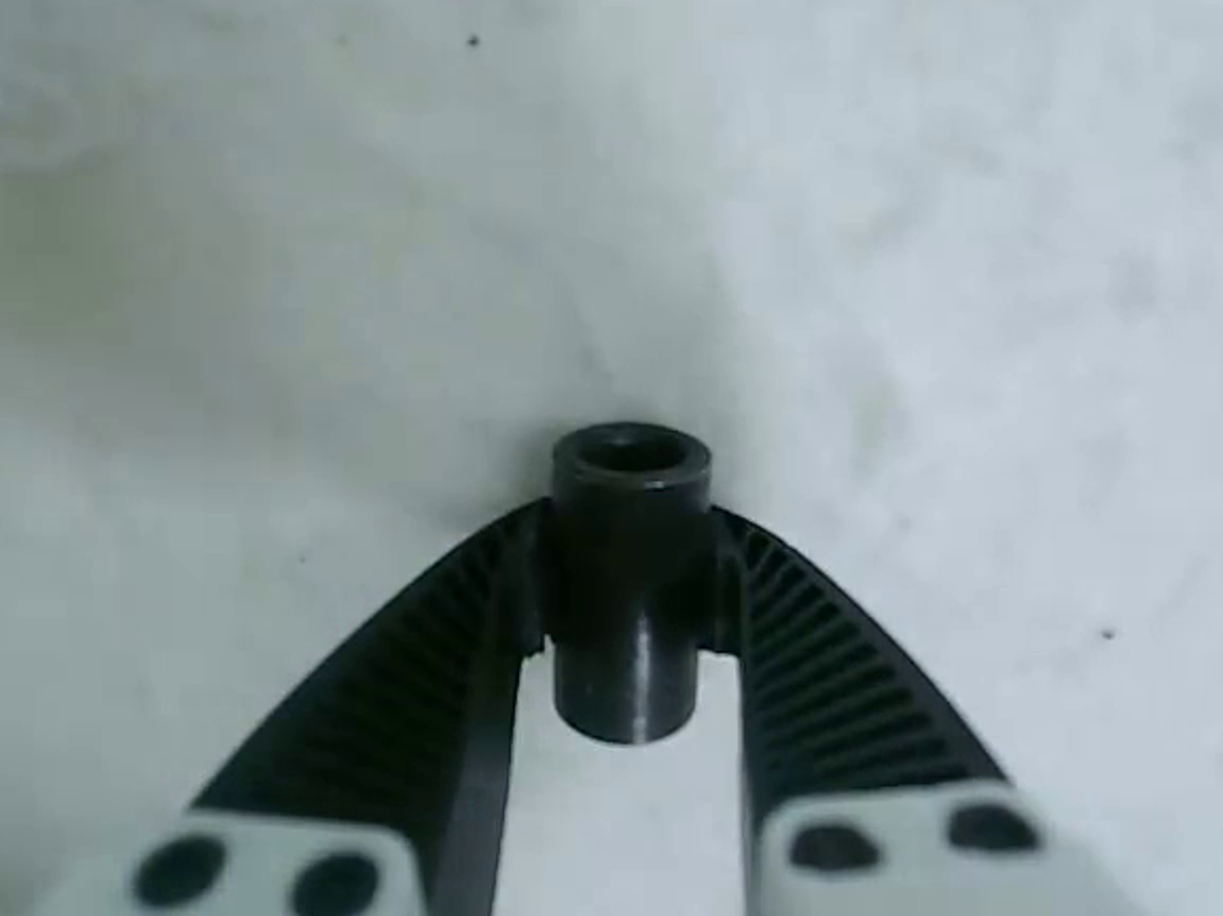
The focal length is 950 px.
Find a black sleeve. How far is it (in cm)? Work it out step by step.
Location: (632, 582)
Opposite edges: (627, 423), (627, 743)
Apparent size = 743 - 423 = 320 px
Real size: about 4.2 cm
Distance from the camera = focal length * real size / apparent size = 950 * 4.2 / 320 = 12.5 cm
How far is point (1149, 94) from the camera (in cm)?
11.0
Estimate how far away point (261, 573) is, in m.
0.148
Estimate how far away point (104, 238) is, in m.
0.124
